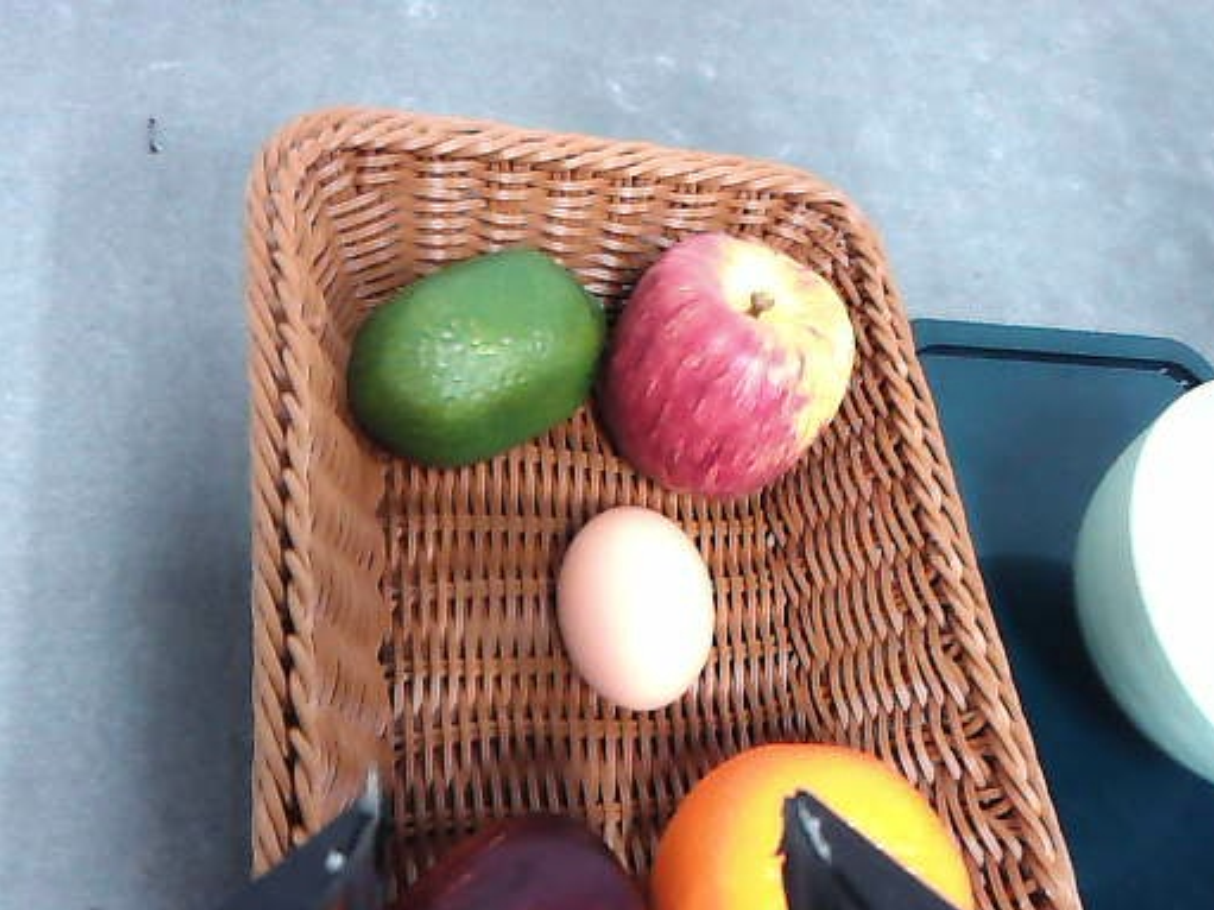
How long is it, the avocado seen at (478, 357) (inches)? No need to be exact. It's about 3 in long.
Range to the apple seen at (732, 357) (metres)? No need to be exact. Close to 0.30 m.
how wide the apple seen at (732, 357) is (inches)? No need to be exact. Looks like 3 in.
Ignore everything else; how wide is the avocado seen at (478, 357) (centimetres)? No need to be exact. About 5 cm across.
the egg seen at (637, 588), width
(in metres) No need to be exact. Something like 0.04 m.
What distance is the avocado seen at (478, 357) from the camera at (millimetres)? 292 mm from the camera.
